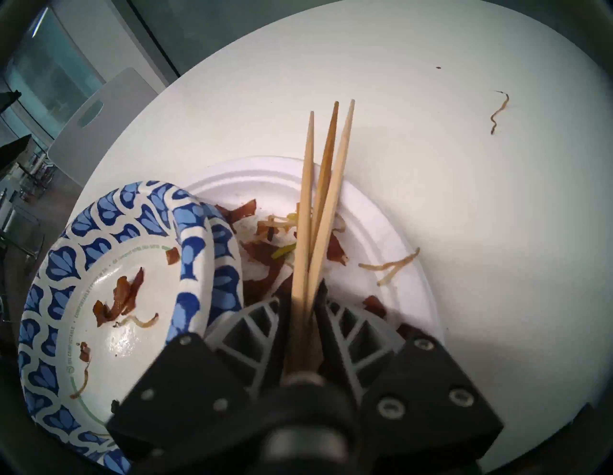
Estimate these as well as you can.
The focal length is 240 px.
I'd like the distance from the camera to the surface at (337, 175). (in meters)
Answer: 0.131 m
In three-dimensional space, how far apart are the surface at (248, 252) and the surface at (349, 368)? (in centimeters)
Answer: 11.2 cm
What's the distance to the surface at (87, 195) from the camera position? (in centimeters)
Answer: 32.9 cm
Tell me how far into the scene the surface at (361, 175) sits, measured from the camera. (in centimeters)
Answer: 17.3 cm
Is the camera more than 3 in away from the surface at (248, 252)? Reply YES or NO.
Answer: YES
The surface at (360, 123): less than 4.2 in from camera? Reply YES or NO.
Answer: NO
